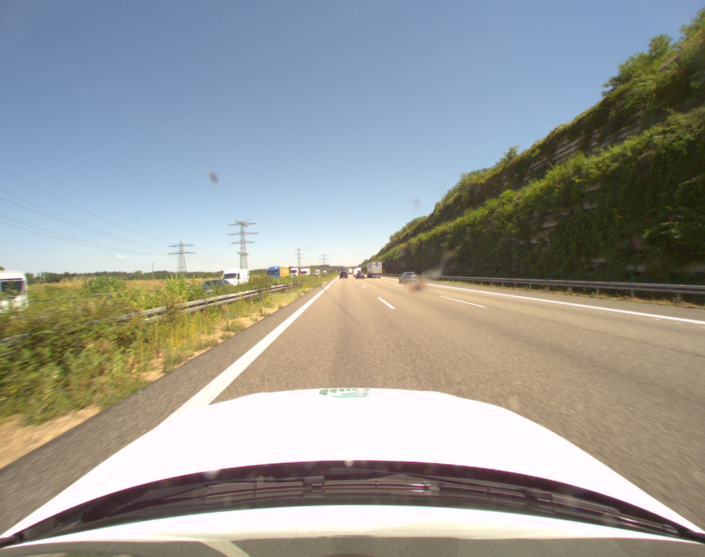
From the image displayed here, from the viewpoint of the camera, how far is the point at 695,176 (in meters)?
15.4

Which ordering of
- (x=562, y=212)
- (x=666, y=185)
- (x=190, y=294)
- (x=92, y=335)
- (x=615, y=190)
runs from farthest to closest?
(x=562, y=212), (x=615, y=190), (x=666, y=185), (x=190, y=294), (x=92, y=335)

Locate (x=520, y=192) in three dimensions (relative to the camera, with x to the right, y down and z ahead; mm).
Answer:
(17005, -8648, 32608)

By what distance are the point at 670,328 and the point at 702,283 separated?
9944mm

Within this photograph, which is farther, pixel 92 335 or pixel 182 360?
pixel 182 360

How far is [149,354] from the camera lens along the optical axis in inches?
216

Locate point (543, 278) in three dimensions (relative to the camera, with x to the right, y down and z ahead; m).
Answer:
(15.22, 0.00, 25.95)

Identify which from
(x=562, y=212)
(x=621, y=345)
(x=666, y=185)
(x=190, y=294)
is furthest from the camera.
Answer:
(x=562, y=212)

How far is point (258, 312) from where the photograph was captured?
12234 millimetres

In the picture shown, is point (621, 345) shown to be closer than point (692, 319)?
Yes

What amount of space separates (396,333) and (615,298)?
13.8 m

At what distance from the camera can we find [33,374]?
13.3 feet

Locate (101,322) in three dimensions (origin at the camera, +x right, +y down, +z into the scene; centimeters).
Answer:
(-435, 75, 528)

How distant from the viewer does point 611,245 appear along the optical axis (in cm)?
1944

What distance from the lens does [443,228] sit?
2130 inches

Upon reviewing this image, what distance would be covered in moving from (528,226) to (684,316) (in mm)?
21325

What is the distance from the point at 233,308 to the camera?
11007mm

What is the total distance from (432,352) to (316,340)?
2553mm

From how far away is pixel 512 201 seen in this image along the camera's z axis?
32920mm

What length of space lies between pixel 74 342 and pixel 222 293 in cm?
741

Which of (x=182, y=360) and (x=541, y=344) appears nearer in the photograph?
(x=182, y=360)

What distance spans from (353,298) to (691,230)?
52.0 feet

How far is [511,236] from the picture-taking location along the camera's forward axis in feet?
105
